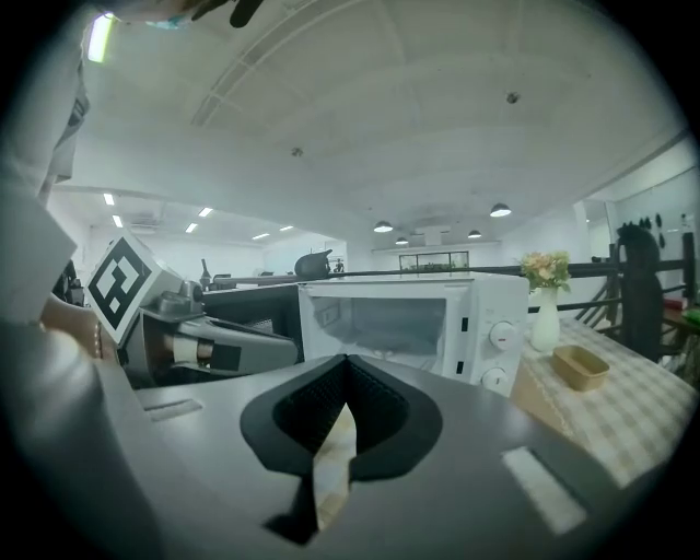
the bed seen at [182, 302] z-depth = not found
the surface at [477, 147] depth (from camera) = 202 centimeters
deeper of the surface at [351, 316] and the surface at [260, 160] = the surface at [260, 160]
